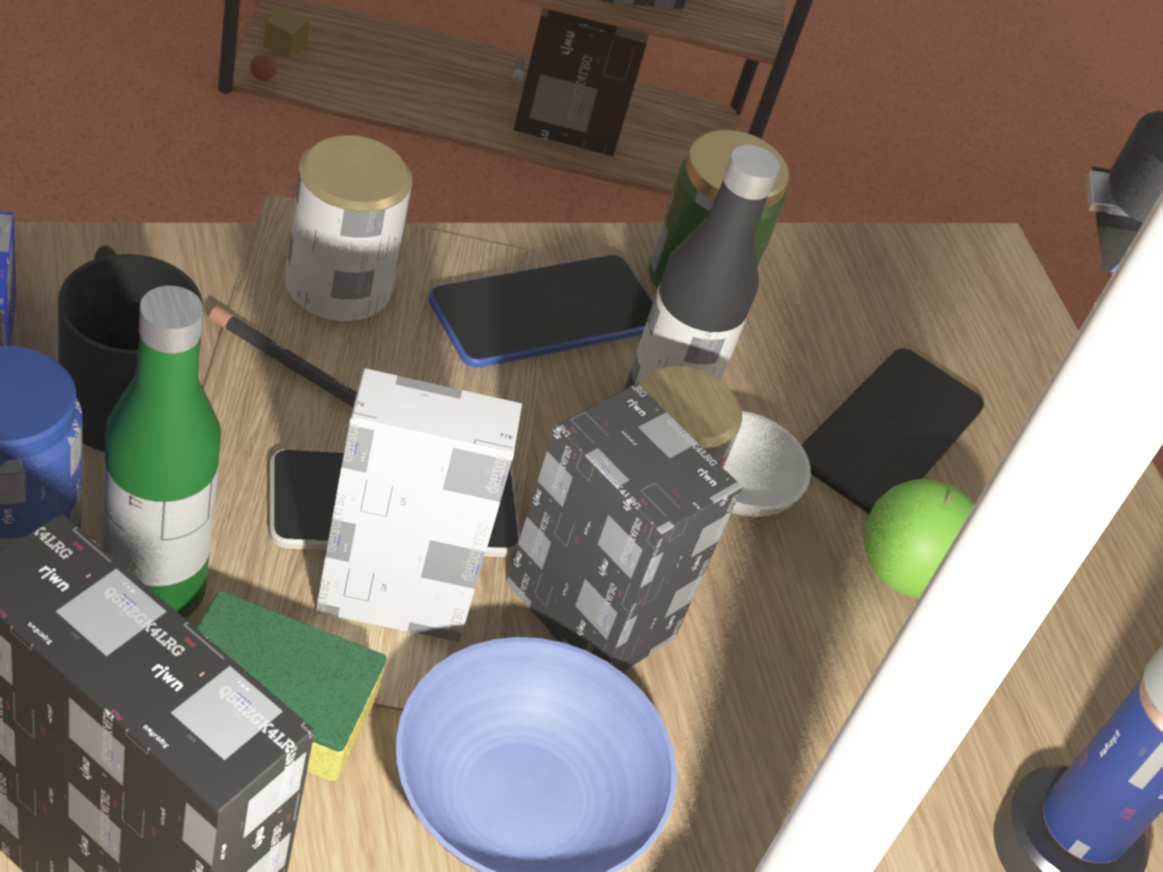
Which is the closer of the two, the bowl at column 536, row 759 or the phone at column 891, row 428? bowl
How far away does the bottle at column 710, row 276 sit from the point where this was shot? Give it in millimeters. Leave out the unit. 1085
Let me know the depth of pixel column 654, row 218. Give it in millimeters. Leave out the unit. 2606
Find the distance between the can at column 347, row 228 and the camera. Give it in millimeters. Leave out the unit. 1135
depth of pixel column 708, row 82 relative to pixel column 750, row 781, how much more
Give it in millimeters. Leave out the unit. 1832
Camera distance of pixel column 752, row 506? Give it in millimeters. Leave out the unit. 1141
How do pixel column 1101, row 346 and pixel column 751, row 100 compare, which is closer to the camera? pixel column 1101, row 346
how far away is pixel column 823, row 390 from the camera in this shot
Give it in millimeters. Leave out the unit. 1267
